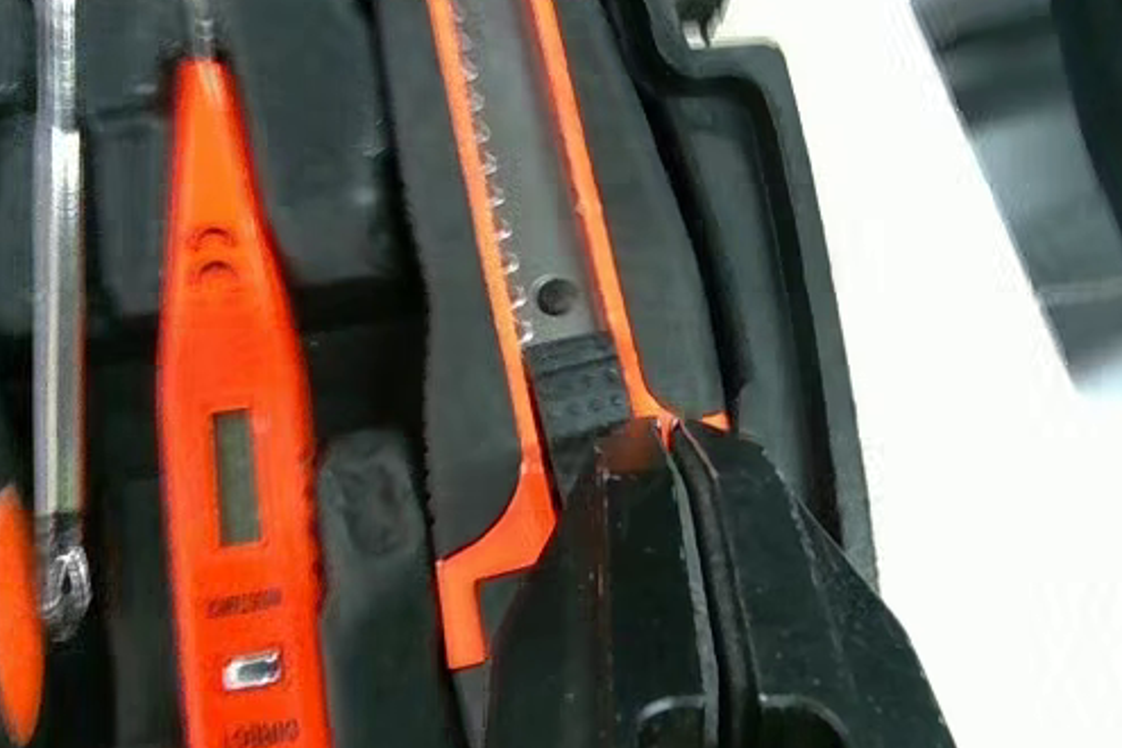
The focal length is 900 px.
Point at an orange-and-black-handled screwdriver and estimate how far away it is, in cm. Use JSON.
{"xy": [234, 402], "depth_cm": 10.6}
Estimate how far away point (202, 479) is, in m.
0.103
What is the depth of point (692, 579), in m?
0.067
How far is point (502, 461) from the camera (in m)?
0.104
